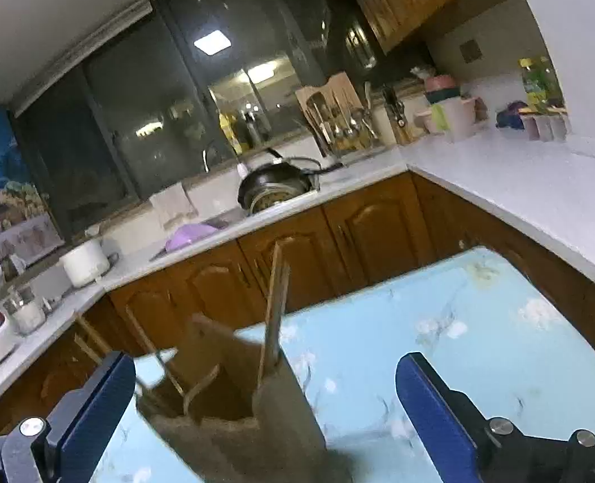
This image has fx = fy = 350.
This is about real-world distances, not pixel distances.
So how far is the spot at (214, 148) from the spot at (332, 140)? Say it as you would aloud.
two feet

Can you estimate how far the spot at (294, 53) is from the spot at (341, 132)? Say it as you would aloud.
two feet

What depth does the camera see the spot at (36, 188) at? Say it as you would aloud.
six feet

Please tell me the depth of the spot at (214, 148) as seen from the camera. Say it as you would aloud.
six feet

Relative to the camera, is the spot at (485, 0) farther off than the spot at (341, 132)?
no

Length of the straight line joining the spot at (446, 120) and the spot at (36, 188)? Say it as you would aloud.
eight feet

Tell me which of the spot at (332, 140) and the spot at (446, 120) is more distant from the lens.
the spot at (332, 140)

